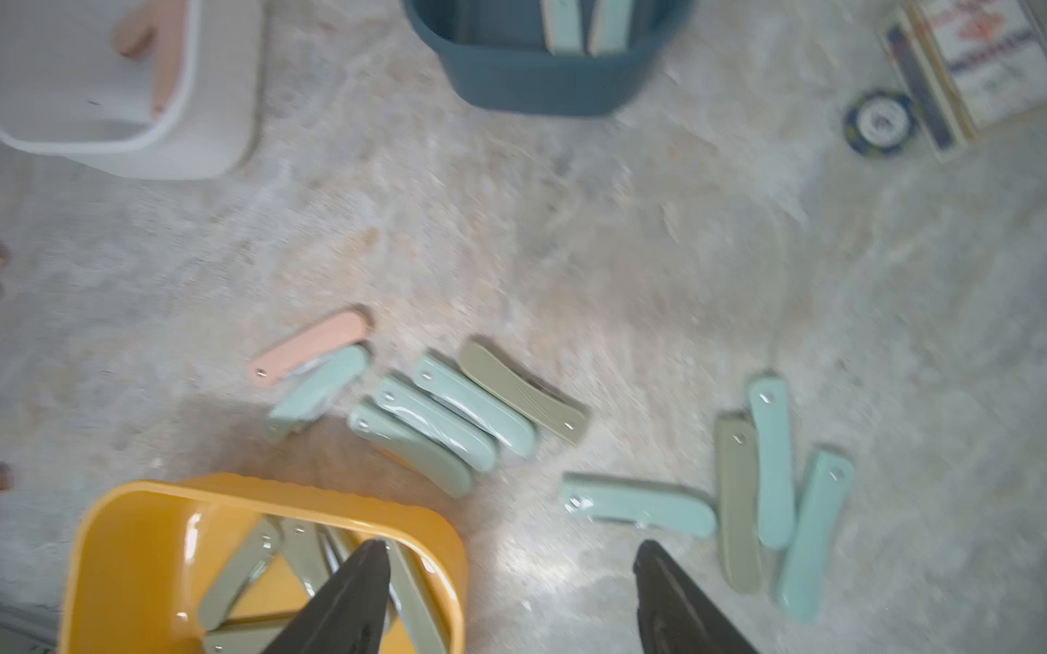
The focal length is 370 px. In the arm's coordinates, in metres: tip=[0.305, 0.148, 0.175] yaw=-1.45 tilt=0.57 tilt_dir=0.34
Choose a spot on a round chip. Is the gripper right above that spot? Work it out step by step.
Round chip: at (879, 121)
Spot straight below the gripper: (543, 444)
Gap right in the image ≈ 0.213 m
Gap up in the image ≈ 0.196 m
Image right, in the arm's axes = (cos(yaw), sin(yaw)) = (cos(-1.45), sin(-1.45)) = (0.121, -0.993)
Image up, in the arm's axes = (-sin(yaw), cos(yaw)) = (0.993, 0.121)
Move = gap right * image right + gap up * image up = 0.213 * (0.121, -0.993) + 0.196 * (0.993, 0.121) = (0.220, -0.188) m
Target = tip + move = (0.305, 0.148) + (0.220, -0.188) = (0.525, -0.040) m
Length of the move = sqrt(0.220^2 + (-0.188)^2) = 0.289 m
Lined up (within 0.02 m)? 0.289 >= 0.02, so no
